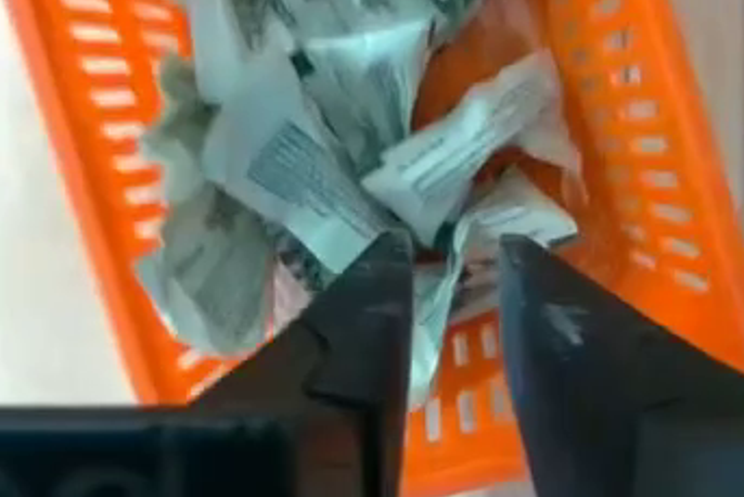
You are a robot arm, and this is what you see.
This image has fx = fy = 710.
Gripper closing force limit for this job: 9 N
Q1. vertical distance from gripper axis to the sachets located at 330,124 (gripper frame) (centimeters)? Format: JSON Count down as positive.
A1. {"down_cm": -1.1}

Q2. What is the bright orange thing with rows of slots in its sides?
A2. A plastic basket

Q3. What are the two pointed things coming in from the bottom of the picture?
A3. They are the jaws of the gripper.

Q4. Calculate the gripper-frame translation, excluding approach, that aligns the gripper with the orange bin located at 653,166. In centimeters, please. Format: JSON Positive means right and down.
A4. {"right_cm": 3.8, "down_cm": -0.7}

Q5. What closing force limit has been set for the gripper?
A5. 9 N

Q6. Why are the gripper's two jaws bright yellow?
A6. The gripper's jaws aren't yellow; they're black.

